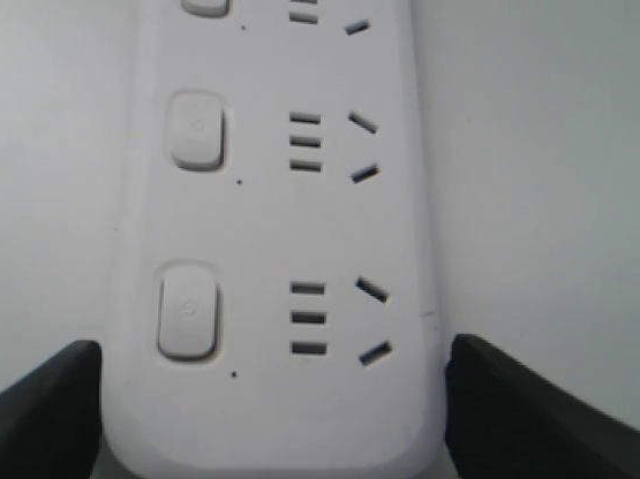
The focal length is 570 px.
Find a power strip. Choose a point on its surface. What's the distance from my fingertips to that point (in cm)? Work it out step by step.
Where the fingertips would meet: pixel (276, 401), depth ≈ 12.0 cm
Power strip: pixel (272, 362), depth ≈ 11.5 cm
Ahead = object depth - fingertip depth = 11.5 - 12.0 = -0.5 cm
Right of the fingertips ≈ -0.1 cm
Down from the fingertips ≈ -0.9 cm
Total distance = sqrt(ahead^2 + right^2 + down^2) = sqrt((-0.5)^2 + (-0.1)^2 + (-0.9)^2) = 1.0 cm
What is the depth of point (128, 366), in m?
0.111
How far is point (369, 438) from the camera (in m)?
0.113
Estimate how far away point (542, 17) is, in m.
0.198
